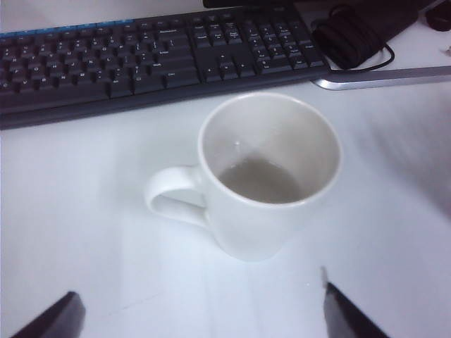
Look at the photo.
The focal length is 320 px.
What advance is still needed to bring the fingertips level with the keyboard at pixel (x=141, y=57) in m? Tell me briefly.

0.314 meters forward.

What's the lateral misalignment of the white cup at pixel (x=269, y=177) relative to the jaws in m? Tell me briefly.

Best guess: 0.040 meters right.

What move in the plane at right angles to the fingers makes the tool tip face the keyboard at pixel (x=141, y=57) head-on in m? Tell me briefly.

Slide 0.095 meters left and 0.015 meters up.

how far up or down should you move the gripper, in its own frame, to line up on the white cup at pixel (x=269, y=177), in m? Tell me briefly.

It's 0.057 meters down in the gripper's frame.

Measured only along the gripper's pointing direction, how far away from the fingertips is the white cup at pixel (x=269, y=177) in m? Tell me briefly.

0.169 meters more.

